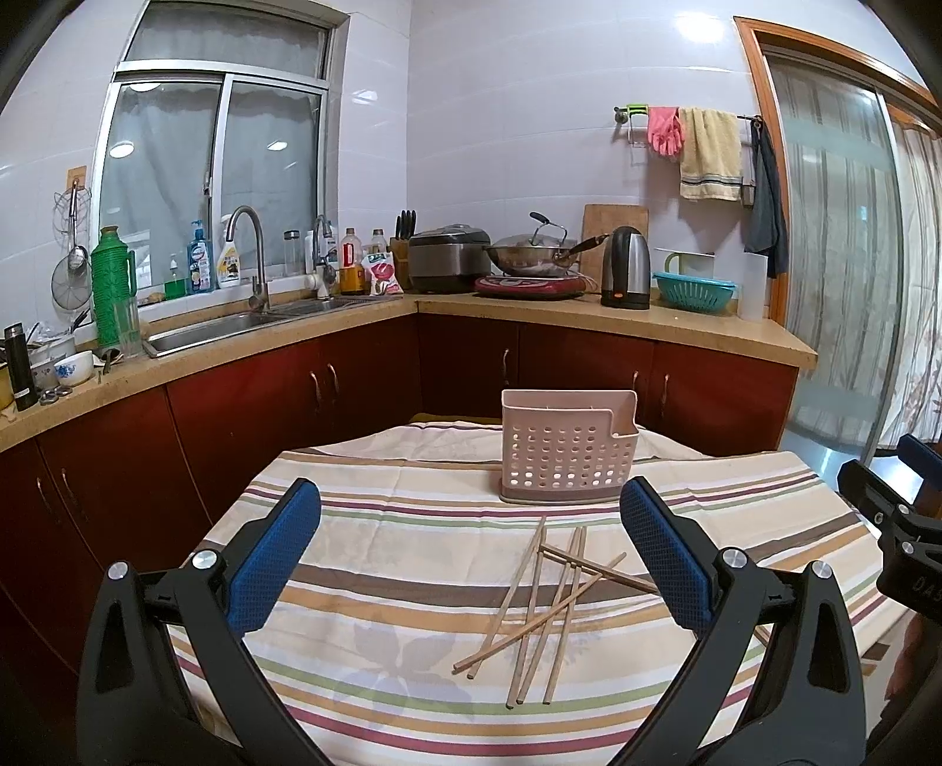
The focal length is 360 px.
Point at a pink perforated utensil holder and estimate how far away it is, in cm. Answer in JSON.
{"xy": [570, 445], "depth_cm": 44.4}
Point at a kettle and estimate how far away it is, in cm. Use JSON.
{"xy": [626, 267], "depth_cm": 88.7}
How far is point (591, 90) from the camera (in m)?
1.070
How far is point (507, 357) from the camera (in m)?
1.005
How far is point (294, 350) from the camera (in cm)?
78.7
